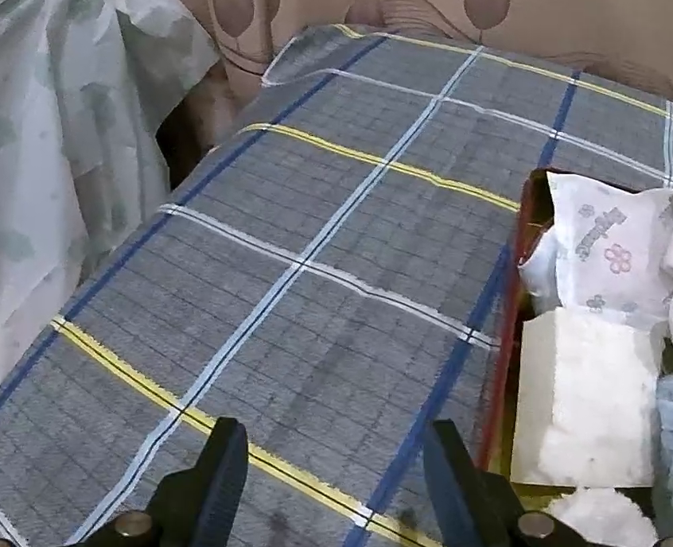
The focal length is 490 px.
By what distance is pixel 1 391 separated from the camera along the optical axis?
0.763 feet

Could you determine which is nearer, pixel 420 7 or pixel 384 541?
pixel 384 541

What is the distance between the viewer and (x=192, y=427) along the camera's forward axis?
0.718ft

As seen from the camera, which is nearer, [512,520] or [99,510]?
[512,520]

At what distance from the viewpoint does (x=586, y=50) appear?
42.0 cm

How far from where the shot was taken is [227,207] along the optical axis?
320mm

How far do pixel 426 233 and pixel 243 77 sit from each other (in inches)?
14.30

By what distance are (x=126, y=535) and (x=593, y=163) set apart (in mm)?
384

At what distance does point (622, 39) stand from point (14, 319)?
32.60 inches

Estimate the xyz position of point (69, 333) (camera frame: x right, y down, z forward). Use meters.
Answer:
(-0.158, 0.034, 0.257)

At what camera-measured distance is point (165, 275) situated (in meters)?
0.28

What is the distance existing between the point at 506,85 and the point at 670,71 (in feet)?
0.61

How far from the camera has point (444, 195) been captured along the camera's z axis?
32.0 centimetres

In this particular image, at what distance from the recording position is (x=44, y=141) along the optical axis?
0.55 metres

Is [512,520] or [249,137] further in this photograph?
[249,137]

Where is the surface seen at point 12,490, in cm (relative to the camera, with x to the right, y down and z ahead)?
(-16.8, 11.0, 19.3)

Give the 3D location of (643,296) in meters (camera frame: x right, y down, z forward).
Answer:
(0.135, 0.009, 0.184)

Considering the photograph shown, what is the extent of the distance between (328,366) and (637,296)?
0.15 meters

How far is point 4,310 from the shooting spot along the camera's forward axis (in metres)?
0.58

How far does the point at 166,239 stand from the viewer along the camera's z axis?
30.3 centimetres

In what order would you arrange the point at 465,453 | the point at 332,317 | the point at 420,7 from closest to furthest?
the point at 465,453 → the point at 332,317 → the point at 420,7

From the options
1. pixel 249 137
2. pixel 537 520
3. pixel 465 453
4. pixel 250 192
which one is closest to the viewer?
pixel 537 520

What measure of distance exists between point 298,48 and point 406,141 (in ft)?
0.71
